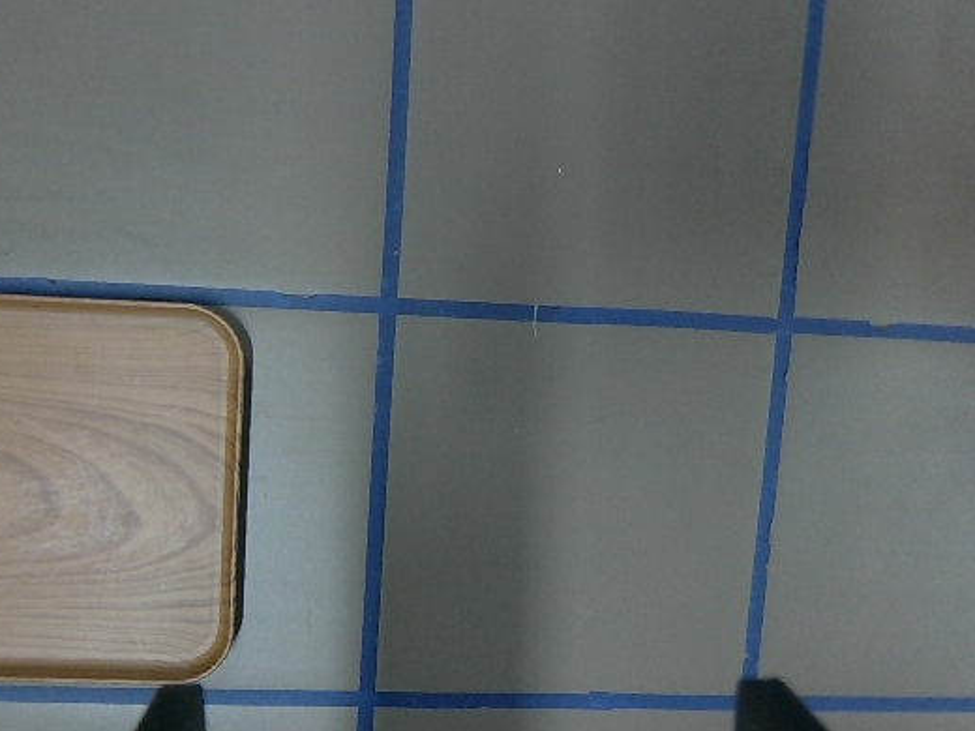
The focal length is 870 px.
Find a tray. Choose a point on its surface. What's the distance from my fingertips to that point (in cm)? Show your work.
Where the fingertips would meet: pixel (464, 702), depth: about 16.0 cm
Tray: pixel (19, 480), depth: about 50.2 cm
Forward = object depth - fingertip depth = 50.2 - 16.0 = 34.2 cm
Right of the fingertips: about -23.2 cm
Down from the fingertips: about -0.4 cm
Straight-line distance = sqrt(forward^2 + right^2 + down^2) = sqrt(34.2^2 + (-23.2)^2 + (-0.4)^2) = 41.3 cm
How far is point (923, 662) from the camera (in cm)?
55.9
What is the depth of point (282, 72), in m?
0.49
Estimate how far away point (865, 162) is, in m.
0.52
